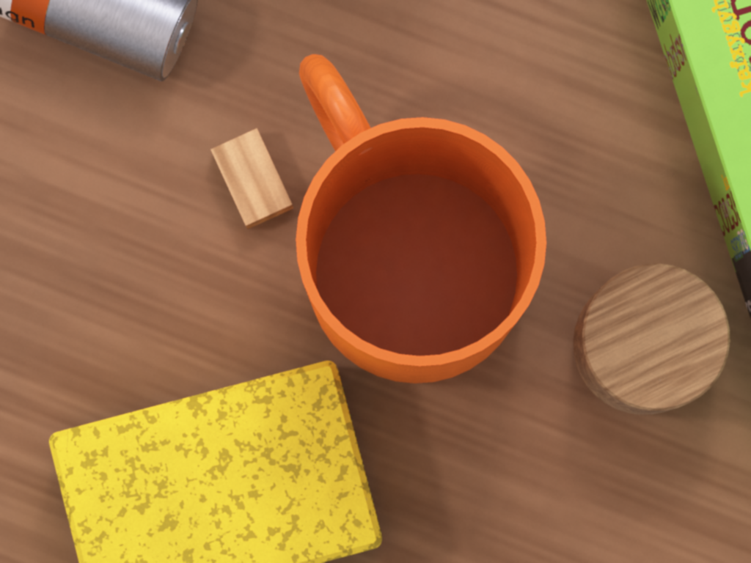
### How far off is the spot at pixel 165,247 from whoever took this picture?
783 mm

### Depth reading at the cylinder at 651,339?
741 mm

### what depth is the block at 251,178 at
774 mm

